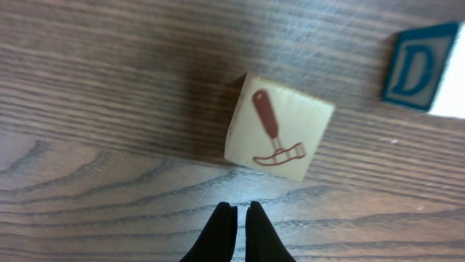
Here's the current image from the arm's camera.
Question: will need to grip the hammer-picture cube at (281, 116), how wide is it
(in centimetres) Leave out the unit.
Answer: 3.3

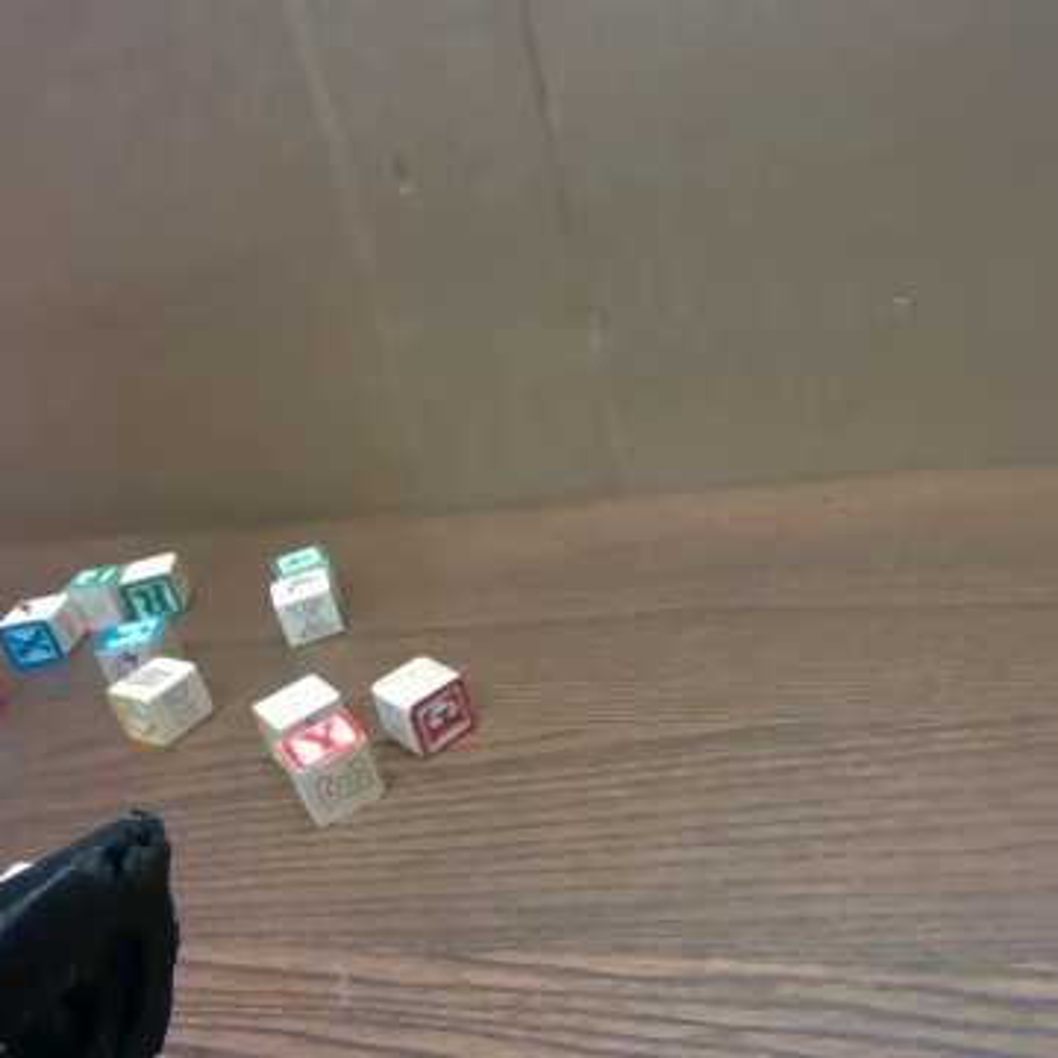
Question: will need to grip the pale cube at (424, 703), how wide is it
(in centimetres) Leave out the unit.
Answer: 3.7

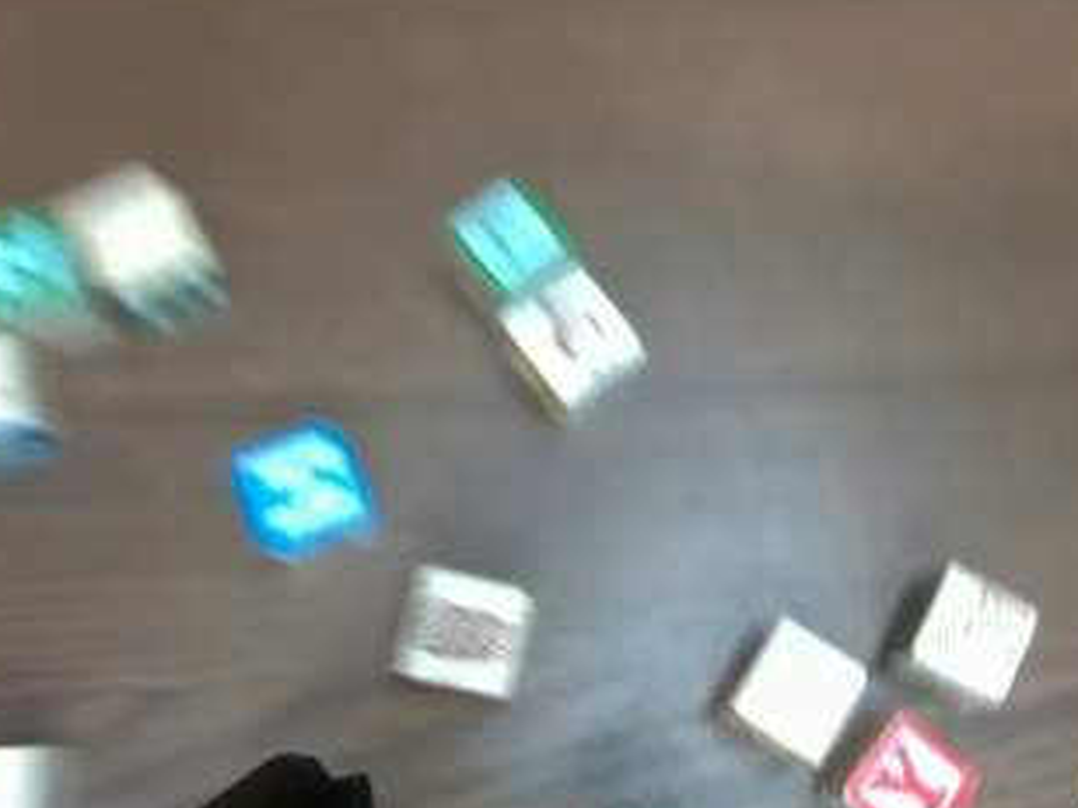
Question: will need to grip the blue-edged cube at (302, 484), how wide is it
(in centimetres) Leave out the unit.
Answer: 3.5

